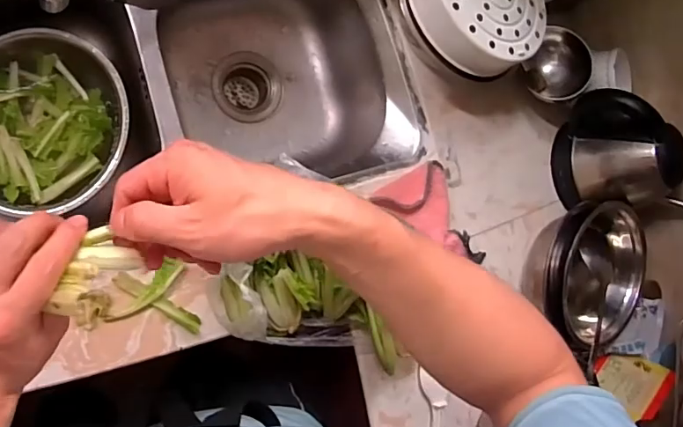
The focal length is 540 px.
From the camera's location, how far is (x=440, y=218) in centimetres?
69.4

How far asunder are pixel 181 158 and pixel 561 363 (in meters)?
0.304

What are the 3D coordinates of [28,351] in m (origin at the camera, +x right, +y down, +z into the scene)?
(-0.180, 0.084, 0.272)

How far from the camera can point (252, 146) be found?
0.811m

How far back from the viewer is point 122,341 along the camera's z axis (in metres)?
0.544

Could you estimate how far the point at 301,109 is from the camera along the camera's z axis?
0.828 m

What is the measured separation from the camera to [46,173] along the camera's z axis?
0.625m

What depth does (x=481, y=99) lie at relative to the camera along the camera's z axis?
736mm

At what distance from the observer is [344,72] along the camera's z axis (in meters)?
0.791

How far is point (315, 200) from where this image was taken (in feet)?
0.990

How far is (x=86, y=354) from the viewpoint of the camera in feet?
1.735

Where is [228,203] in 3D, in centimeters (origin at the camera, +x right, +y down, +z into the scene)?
(-6.0, -0.5, 28.3)

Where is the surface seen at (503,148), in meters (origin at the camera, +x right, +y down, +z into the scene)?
(0.237, -0.091, 0.757)
